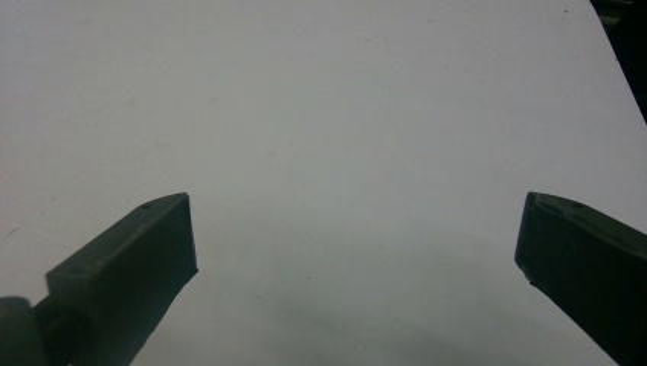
Q: Distance of pixel [592, 194] from camera < 7 centimetres? Return a boolean.
A: False
Q: When you look at this photo, can you tell me which of the two, pixel [302, 40] or pixel [154, 224], is positioned farther away from the camera that took it? Tell me briefly.
A: Pixel [302, 40] lies farther out.
Q: Quick one: depth of pixel [205, 282]? Tell me briefly.
A: Around 12.8 centimetres.
Q: Find the distance between pixel [37, 58] and the camera. Tell me briefly.
A: 23.2 centimetres or so.
Q: what's the real distance pixel [72, 101] to pixel [205, 282]
Tell me briefly.
A: About 15.3 centimetres apart.
Q: Depth of pixel [402, 174] from the viewer? Tell me briefly.
A: Looks like 16.5 centimetres.
